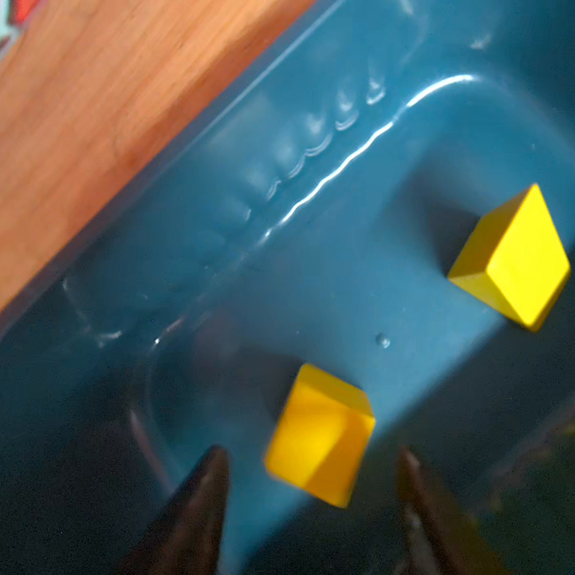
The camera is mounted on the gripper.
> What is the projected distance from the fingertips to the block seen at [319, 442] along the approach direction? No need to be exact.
~0.01 metres.
